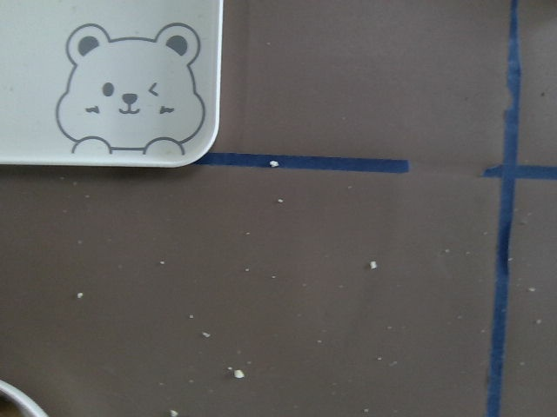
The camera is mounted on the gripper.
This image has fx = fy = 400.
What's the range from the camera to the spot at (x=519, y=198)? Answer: 29.4 cm.
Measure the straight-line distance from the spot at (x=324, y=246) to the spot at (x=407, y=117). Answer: 11.4 cm.
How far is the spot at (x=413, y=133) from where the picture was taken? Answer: 29.9 cm.
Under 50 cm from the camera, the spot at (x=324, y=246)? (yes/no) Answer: Yes.
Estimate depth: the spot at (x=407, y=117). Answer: 29.9 cm.
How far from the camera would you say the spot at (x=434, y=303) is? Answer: 29.6 cm.
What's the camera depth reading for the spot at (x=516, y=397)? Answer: 29.2 cm.
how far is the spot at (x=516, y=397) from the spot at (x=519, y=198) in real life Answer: 14.5 cm.
